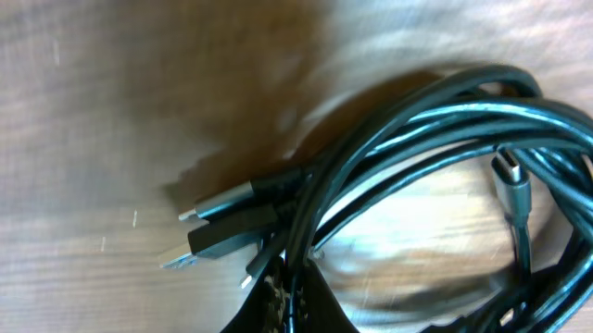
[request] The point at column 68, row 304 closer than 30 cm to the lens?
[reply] yes
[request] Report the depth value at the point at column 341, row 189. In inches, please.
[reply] 3.6 in
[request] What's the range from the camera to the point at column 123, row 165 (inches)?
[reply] 4.0 in
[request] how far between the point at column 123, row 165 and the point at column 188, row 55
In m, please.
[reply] 0.045 m
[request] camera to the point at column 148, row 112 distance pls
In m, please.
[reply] 0.092 m
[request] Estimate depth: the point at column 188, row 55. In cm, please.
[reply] 8.5 cm
